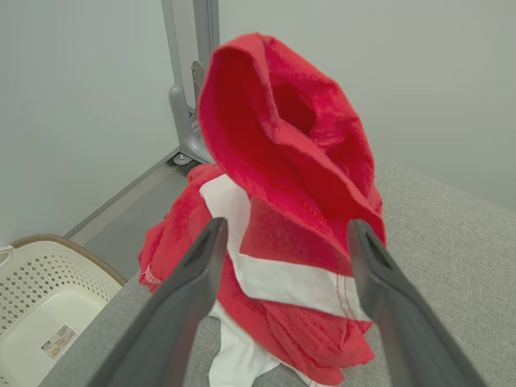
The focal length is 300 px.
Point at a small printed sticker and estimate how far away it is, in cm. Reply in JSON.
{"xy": [62, 339], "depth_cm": 55.5}
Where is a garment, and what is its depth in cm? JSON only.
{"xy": [287, 183], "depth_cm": 12.7}
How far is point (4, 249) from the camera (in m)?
0.502
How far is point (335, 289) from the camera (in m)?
0.148
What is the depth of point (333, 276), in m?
0.147
